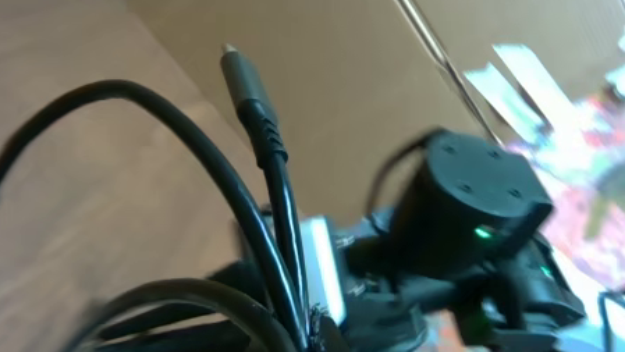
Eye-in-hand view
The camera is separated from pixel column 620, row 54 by 834 millimetres.
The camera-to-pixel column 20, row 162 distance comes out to 507 millimetres.
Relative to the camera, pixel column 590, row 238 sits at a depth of 1036 millimetres.
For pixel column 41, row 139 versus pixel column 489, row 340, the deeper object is pixel column 41, row 139.
